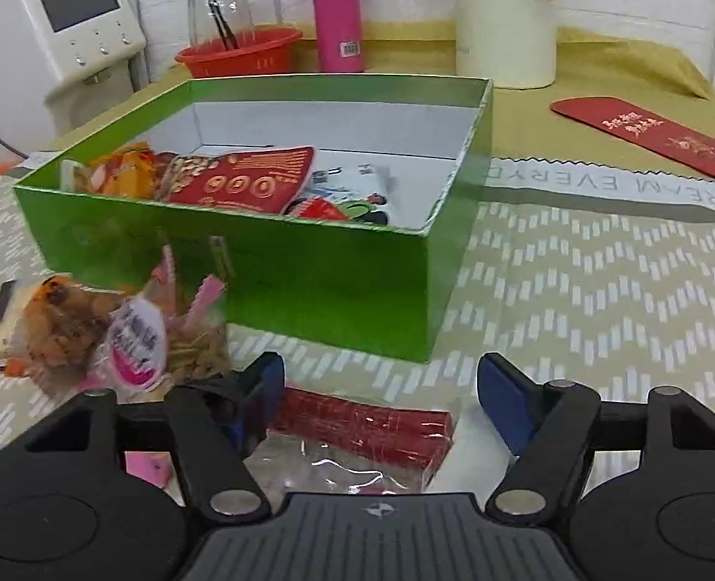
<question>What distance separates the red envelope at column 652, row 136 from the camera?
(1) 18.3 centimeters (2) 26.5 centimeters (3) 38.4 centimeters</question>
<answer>(3)</answer>
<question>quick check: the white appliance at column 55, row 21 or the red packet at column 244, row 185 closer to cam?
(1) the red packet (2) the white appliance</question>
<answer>(1)</answer>
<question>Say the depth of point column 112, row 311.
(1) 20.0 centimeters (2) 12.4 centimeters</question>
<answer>(1)</answer>
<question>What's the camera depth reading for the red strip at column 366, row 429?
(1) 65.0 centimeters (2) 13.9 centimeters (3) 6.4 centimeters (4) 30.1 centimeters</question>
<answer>(2)</answer>
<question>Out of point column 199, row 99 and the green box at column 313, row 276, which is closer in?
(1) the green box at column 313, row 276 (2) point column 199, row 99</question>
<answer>(1)</answer>
